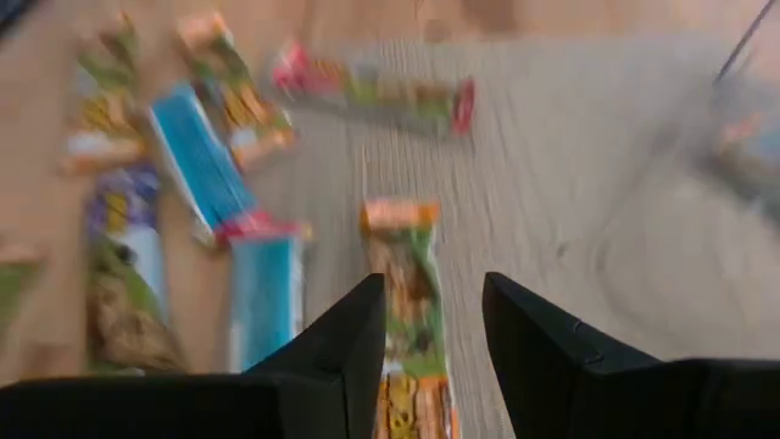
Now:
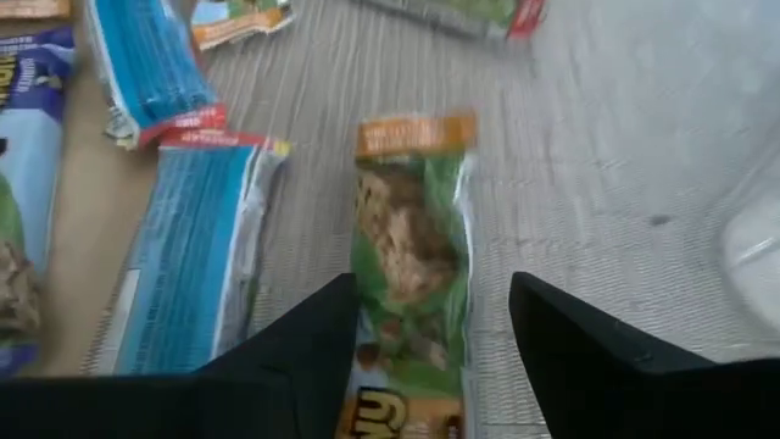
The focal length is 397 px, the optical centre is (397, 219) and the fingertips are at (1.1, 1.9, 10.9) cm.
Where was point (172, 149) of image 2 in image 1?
[241, 244]
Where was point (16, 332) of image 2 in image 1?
[172, 371]
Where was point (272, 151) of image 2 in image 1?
[303, 236]
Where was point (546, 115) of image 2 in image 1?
[484, 180]
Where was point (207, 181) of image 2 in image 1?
[270, 265]
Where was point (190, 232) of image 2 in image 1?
[262, 299]
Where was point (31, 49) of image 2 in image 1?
[131, 184]
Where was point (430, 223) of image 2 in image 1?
[416, 273]
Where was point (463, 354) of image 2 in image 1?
[444, 350]
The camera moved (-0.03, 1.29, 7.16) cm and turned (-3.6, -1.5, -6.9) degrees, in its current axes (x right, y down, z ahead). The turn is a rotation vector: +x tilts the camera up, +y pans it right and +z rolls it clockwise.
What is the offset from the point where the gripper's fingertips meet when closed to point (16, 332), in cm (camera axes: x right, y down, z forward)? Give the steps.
In image 1: (172, 371)
Lens distortion: small
With the camera's turn undone = (172, 371) rotated by (3.6, 1.5, 6.9) degrees = (175, 315)
Shift in x = 175 − 16 = 159 px
Pixels from centre = 175 − 397 = -222 px
Depth = (focal length × move right − pixels from centre × move ahead) / shift = (397 × (-0.03) − (-222) × 7.16) / 159 = (-11.91 − (-1589.52)) / 159 = 1577.61 / 159 = 9.9 cm
Right of the camera ≈ -9.7 cm
Down from the camera ≈ 2.8 cm
Offset = (right, down, depth) − fingertips = (-9.7, 2.8, 9.9) − (1.1, 1.9, 10.9) = (-10.8, 0.9, -1.0) cm
If I closed now, would that point be between the fingertips? no
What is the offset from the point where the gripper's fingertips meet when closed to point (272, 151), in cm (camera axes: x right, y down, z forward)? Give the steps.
In image 1: (303, 236)
Lens distortion: small
With the camera's turn undone = (303, 236) rotated by (3.6, 1.5, 6.9) degrees = (314, 200)
Shift in y = 200 − 151 = 49 px
Pixels from centre = 200 − 219 = -19 px
Depth = (focal length × move down − pixels from centre × move ahead) / shift = (397 × 1.29 − (-19) × 7.16) / 49 = (512.13 − (-136.04)) / 49 = 648.17 / 49 = 13.2 cm
Right of the camera = (x − centre x) × depth / focal length = (272 − 397) × 13.2 / 397 = -4.2 cm
Down from the camera = (y − centre y) × depth / focal length = (151 − 219) × 13.2 / 397 = -2.3 cm
Offset = (right, down, depth) − fingertips = (-4.2, -2.3, 13.2) − (1.1, 1.9, 10.9) = (-5.3, -4.2, 2.3) cm
If I closed now, would that point be between the fingertips? no
